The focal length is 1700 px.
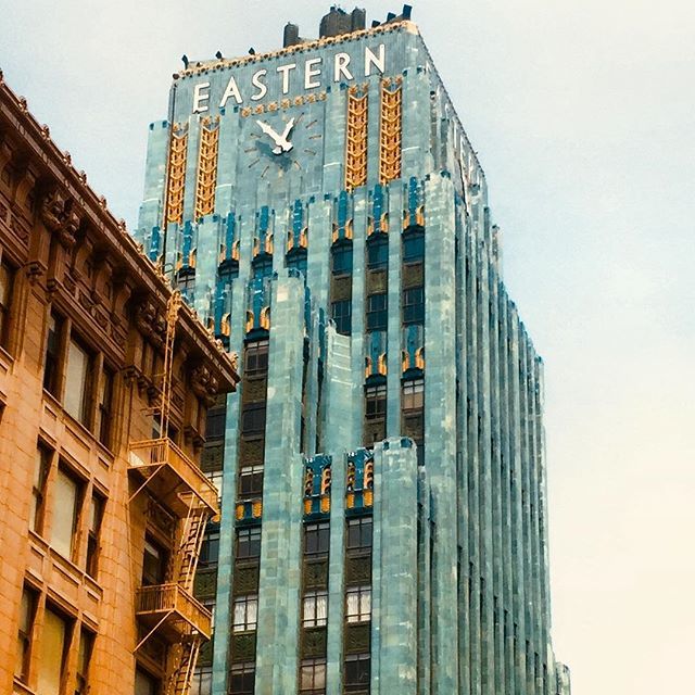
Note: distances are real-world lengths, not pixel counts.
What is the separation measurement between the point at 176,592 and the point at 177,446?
4.95 m

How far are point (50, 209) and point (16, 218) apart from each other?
1.23 m

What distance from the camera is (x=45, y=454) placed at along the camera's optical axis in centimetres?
4397

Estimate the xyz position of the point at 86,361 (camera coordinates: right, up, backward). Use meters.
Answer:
(-7.29, -0.38, -47.50)

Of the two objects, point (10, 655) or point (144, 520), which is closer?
point (10, 655)

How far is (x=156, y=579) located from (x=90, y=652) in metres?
4.97

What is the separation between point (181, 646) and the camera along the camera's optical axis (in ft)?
160

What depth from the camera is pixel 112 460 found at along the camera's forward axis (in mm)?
47219

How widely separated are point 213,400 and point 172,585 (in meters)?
9.53

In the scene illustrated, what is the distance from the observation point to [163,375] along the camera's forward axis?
50.8 m

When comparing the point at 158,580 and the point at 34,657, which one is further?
the point at 158,580

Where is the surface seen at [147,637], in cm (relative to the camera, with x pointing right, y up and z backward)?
(-549, -796, -4666)

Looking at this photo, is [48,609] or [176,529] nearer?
[48,609]

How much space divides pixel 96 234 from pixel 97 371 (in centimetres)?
385

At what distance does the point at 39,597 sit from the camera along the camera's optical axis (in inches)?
1651

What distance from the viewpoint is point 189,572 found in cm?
4984

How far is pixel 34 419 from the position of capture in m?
43.2

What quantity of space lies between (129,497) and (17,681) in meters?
8.32

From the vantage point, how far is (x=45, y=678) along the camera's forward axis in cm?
4203

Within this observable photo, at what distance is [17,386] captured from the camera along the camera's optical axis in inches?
1687

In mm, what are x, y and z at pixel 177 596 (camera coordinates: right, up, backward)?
(-4747, -6961, -47562)
